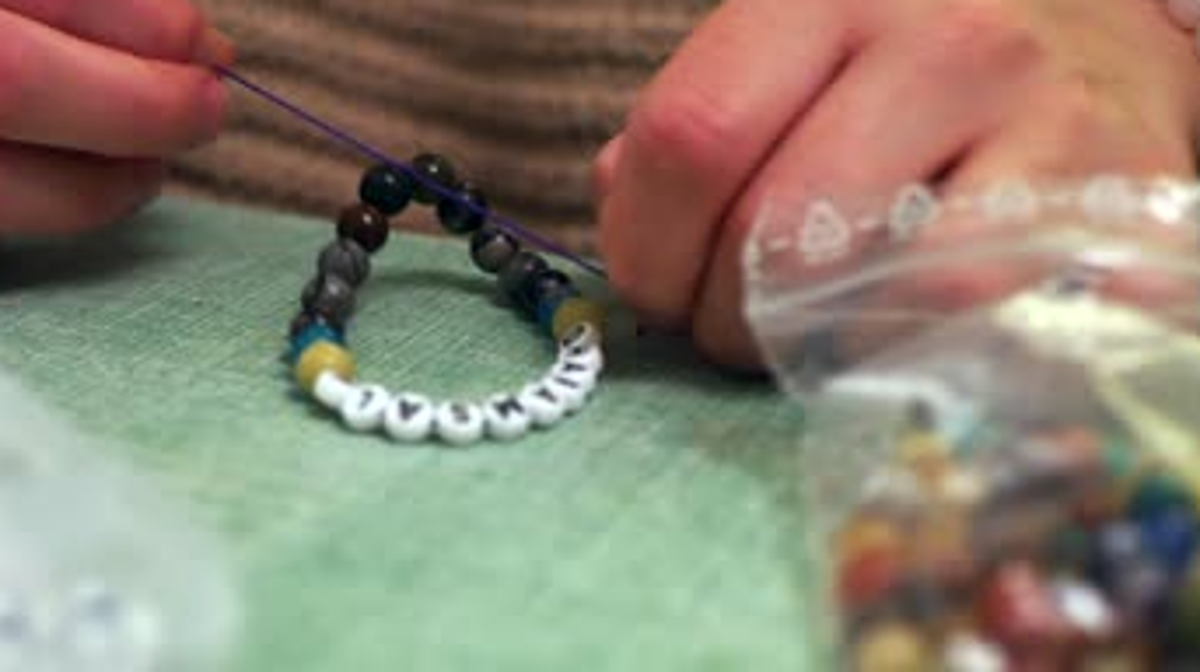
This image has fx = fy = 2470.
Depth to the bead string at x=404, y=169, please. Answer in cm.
46.9 cm
